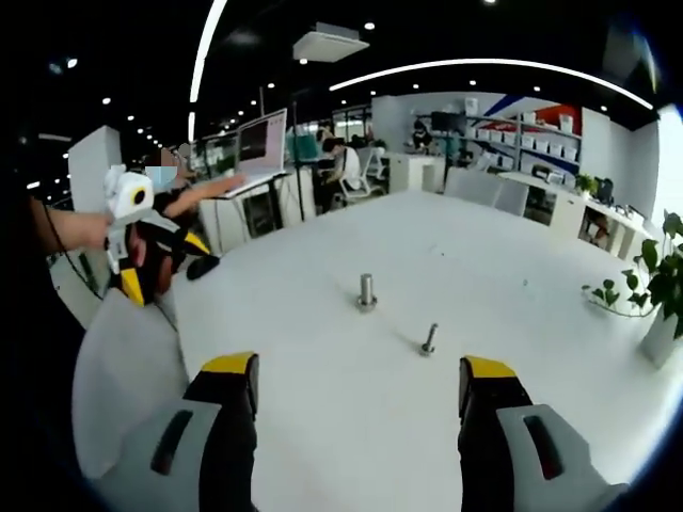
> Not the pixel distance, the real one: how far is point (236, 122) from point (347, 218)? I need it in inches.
181.2 in
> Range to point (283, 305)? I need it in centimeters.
39.5 cm
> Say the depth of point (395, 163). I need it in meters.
3.118 m
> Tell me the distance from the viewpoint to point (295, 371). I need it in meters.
0.272 m
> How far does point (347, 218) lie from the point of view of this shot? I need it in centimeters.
78.6 cm
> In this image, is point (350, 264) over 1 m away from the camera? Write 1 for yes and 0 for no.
0
